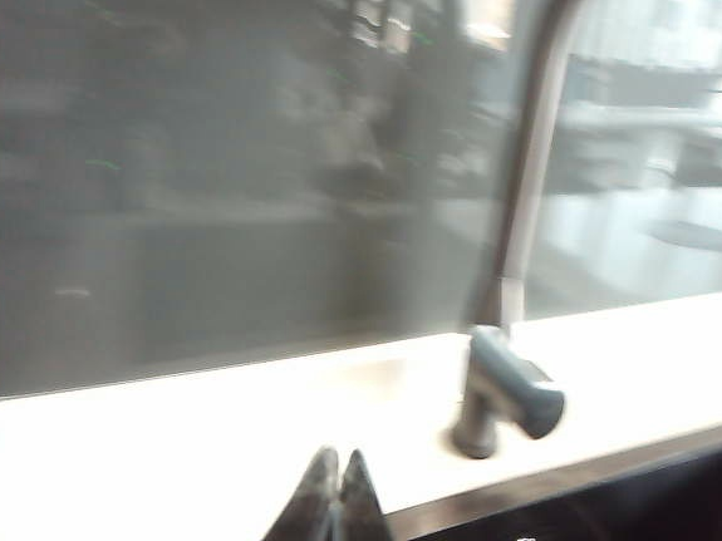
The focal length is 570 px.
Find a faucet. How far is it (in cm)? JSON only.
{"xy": [507, 387], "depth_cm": 37.3}
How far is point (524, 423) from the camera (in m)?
0.38
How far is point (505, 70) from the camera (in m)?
0.45
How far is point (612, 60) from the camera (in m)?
0.48
